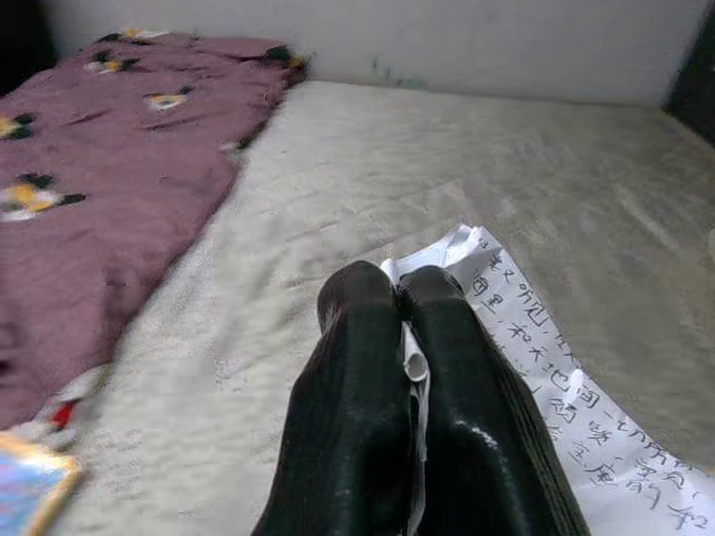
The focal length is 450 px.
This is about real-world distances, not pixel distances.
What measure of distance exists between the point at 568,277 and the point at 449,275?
65.7 centimetres

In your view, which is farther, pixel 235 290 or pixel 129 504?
pixel 235 290

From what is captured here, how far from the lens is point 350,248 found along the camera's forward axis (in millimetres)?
705

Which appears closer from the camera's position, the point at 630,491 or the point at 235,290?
the point at 630,491

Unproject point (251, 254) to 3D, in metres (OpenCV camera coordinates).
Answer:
(-0.158, -0.016, 0.681)

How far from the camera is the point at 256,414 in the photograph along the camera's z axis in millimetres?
471

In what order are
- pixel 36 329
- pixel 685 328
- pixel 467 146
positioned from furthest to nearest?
pixel 467 146, pixel 685 328, pixel 36 329

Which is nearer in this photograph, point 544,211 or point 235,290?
point 235,290

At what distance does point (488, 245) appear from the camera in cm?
10.8

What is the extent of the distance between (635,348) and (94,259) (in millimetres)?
709

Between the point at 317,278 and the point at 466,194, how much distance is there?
372mm

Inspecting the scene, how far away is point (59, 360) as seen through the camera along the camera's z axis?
1.557 feet

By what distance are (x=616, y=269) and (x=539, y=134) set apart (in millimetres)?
527

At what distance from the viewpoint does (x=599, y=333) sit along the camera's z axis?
0.595 m

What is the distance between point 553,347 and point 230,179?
790 mm

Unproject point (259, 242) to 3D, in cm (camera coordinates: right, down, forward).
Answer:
(-15.0, -3.3, 70.1)

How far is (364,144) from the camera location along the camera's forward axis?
3.300 feet

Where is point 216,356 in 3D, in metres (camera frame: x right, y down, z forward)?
(-0.164, 0.107, 0.527)

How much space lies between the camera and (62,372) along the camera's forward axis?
46.7cm

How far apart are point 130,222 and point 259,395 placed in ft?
1.215

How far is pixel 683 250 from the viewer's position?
76.1 cm

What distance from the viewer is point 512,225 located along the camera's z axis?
0.787 meters

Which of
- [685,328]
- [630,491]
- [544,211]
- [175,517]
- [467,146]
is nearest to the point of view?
[630,491]
